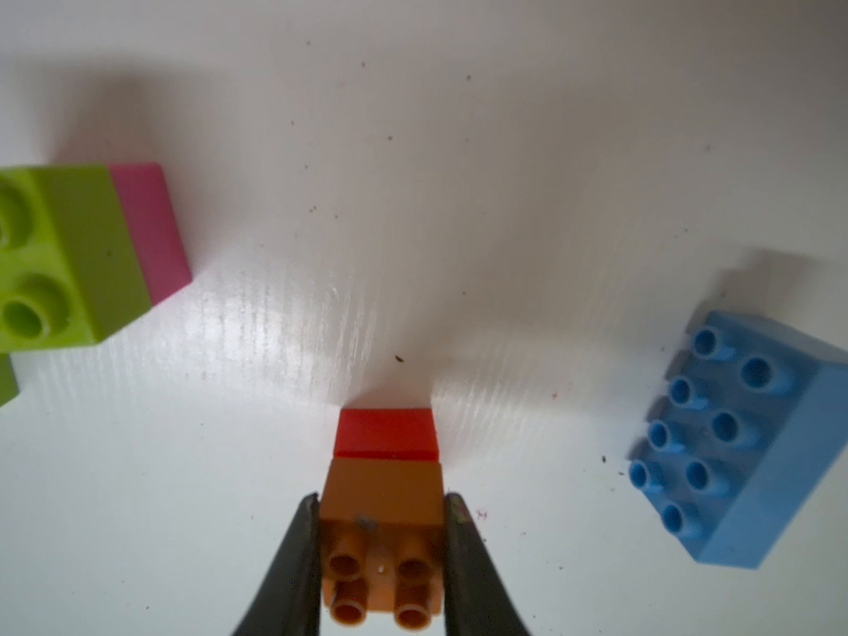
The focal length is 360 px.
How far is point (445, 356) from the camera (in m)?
0.117
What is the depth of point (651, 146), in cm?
9.6
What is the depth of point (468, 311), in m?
0.112
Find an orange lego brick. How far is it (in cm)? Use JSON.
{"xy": [385, 535], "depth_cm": 8.2}
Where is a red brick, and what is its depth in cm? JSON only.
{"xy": [385, 439], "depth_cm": 10.8}
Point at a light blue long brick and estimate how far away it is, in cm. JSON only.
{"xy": [750, 439], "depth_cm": 9.5}
